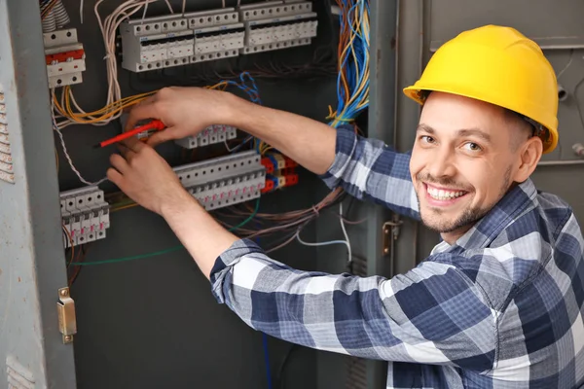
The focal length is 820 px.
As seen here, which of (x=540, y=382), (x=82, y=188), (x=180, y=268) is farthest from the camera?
(x=180, y=268)

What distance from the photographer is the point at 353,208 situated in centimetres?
258

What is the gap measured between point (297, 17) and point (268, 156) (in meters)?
0.42

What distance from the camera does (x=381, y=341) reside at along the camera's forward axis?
1667mm

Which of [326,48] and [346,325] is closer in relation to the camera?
[346,325]

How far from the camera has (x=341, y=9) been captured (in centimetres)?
238

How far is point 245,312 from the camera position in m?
1.76

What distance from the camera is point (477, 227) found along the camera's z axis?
1.75 metres

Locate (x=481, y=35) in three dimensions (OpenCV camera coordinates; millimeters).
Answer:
(405, -340, 1758)

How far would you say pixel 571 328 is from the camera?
1695 mm

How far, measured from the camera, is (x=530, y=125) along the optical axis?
1765 mm

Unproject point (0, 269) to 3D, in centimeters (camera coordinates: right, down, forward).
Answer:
(-66, 17, 186)

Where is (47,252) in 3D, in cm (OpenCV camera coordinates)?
(-51, 12, 171)

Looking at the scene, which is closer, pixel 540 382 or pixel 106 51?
pixel 540 382

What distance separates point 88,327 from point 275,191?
72 cm

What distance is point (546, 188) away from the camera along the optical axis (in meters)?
2.41

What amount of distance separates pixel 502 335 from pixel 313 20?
1220 millimetres

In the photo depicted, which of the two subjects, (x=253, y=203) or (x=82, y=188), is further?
(x=253, y=203)

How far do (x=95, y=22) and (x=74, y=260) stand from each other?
2.02ft

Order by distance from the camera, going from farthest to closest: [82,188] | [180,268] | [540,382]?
[180,268] > [82,188] > [540,382]

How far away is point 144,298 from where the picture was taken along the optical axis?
2354mm

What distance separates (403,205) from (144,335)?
0.83 meters

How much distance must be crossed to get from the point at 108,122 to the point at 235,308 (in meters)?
0.65
